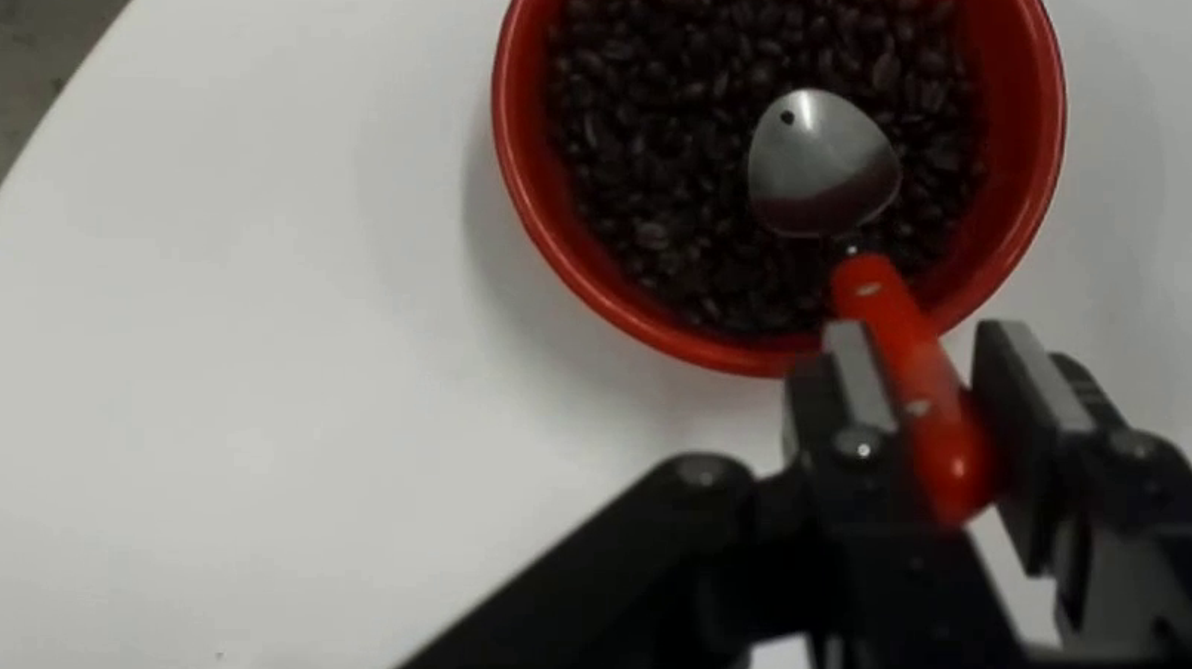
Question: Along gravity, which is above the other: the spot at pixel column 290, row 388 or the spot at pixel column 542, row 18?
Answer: spot at pixel column 542, row 18

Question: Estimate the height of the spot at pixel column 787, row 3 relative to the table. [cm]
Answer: 2.4

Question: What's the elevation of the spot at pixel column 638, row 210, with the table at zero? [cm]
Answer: 2.3

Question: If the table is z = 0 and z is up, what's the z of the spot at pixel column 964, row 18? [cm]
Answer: 3.6

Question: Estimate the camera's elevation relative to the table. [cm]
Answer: 34.5

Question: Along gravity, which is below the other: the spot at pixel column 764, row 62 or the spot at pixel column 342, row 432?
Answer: spot at pixel column 342, row 432

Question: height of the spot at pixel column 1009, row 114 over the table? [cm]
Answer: 4.0

